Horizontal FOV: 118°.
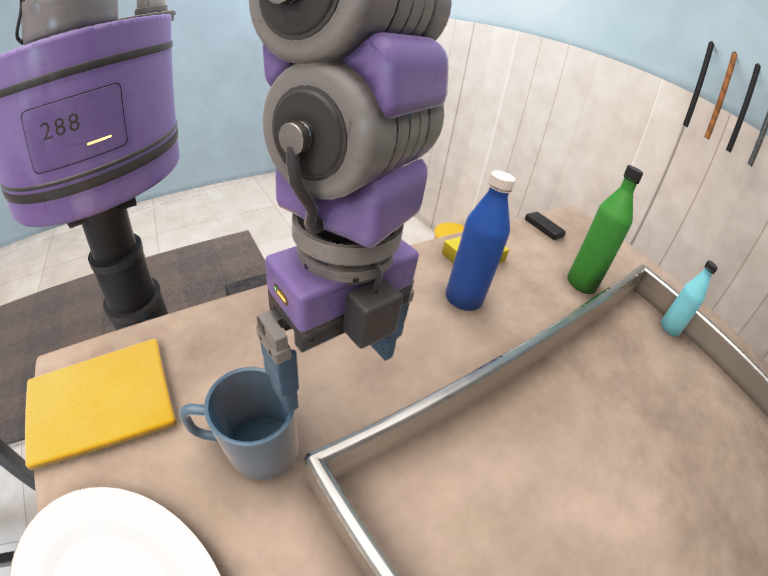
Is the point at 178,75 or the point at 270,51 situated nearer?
the point at 270,51

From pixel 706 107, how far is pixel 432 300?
1295 millimetres

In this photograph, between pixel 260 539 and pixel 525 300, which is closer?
pixel 260 539

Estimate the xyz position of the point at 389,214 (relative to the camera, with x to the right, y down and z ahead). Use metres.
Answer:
(0.003, -0.038, 0.190)

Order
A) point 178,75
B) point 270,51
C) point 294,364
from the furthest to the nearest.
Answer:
point 178,75 → point 294,364 → point 270,51

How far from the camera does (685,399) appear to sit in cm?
47.5

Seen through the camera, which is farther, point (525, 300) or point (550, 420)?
point (525, 300)

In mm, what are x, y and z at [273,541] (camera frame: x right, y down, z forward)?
(-107, 245, 293)

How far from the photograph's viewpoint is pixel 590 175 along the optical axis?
1406 mm

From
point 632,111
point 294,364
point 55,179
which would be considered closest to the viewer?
point 294,364

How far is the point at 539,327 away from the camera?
573mm

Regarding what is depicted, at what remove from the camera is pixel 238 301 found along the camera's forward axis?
0.534m

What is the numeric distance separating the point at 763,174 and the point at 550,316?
3.659 feet

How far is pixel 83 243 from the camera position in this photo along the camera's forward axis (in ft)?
6.279

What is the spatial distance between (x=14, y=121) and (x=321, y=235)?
0.475m

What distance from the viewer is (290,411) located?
0.964 ft

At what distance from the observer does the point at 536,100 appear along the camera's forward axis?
1.503 metres

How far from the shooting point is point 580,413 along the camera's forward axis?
0.449 meters

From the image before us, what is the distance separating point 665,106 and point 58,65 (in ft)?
5.516

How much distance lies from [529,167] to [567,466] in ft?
5.237

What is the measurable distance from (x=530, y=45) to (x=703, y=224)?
1.101m

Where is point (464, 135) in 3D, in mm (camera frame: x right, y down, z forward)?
(456, -864, 1966)

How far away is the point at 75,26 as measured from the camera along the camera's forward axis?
28.3 centimetres
